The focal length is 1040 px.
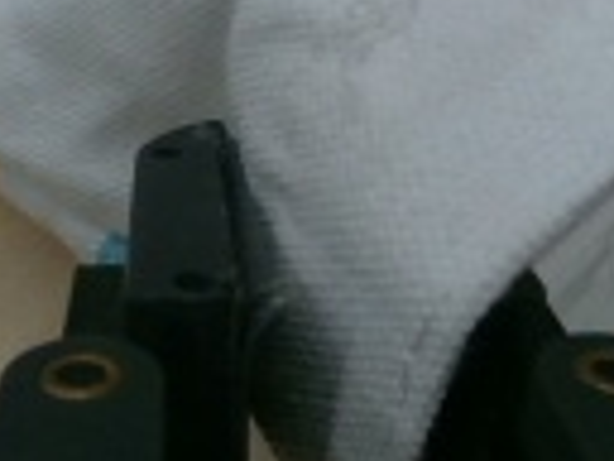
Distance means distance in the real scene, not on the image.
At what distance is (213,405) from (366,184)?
22 millimetres

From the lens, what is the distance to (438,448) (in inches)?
3.34

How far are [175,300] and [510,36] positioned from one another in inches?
1.57

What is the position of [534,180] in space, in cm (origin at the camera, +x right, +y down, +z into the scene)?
(1.8, -0.4, 8.7)

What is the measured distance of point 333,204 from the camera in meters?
0.090

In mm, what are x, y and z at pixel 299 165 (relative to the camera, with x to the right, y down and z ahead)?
(-1, -6, 93)

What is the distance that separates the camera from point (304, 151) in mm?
94

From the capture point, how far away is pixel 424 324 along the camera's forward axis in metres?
0.081

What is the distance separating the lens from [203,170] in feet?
0.308

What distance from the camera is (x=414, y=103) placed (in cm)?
9.1

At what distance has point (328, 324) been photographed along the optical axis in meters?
0.087

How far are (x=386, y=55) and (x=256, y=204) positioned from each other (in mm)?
18

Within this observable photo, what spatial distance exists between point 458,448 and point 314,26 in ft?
0.134

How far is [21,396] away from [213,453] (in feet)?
0.061

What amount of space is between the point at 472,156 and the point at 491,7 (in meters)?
0.016

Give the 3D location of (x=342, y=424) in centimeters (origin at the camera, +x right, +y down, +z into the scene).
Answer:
(0.3, 1.5, 8.6)

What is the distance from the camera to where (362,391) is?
0.278 ft

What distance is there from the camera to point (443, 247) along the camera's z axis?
84 mm
